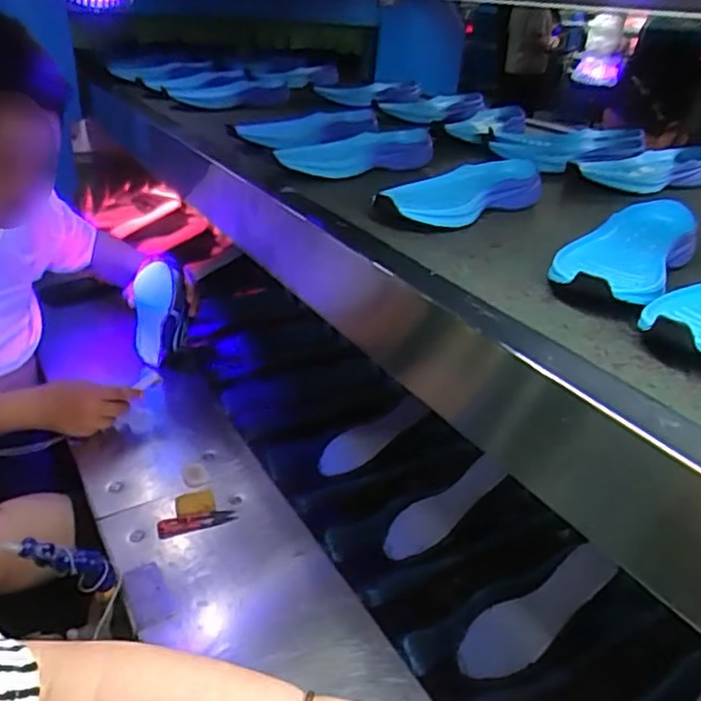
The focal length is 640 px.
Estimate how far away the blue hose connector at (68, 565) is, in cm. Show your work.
Endpoints: (25, 539), (113, 588)
True size ~ 10.9 cm
Size in pixels = sqrt((113 - 25)**2 + (588 - 539)**2) = 101 px
Distance from the camera = focal length * true size / size in pixels = 640 * 10.9 / 101 = 69.1 cm
